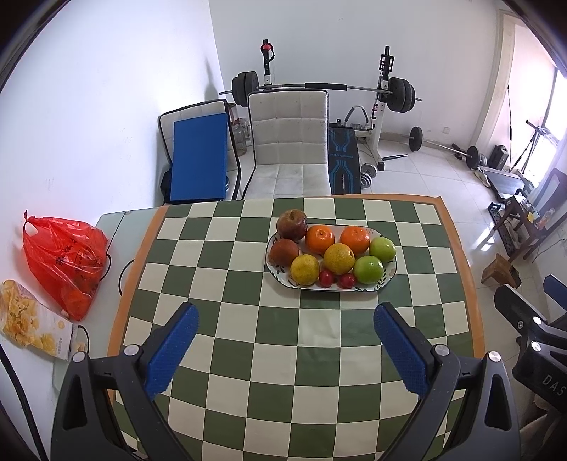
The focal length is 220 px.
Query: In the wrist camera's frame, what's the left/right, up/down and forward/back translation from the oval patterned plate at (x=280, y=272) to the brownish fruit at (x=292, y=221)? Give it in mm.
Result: right: 24, up: 103, back: 7
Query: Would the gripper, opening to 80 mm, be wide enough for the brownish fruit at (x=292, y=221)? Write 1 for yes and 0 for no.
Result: 1
